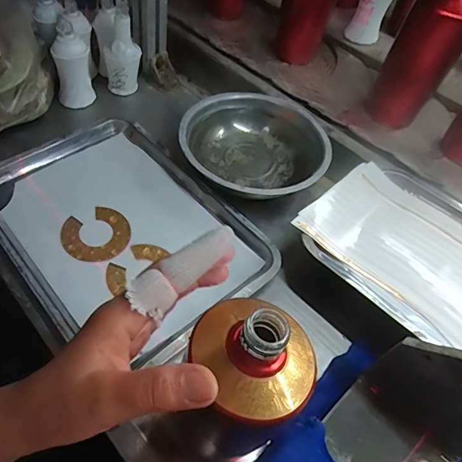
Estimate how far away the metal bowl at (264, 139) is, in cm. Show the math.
Edge pixels: (179, 145), (331, 145)
True size ≈ 21.3 cm
Size in pixels = 331 − 179 = 152 px
Focal length ≈ 410 px
Depth = focal length × true size ÷ size in pixels = 410 × 21.3 ÷ 152 = 57.5 cm
